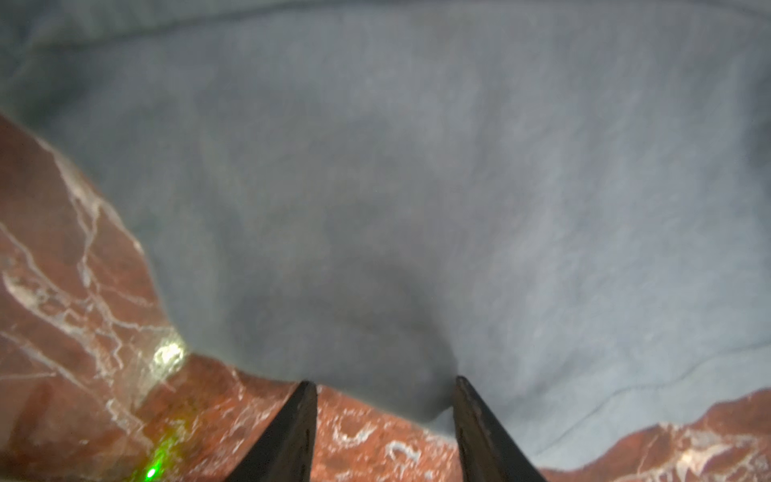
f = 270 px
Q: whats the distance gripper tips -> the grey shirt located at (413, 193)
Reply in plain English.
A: It's 7 cm.
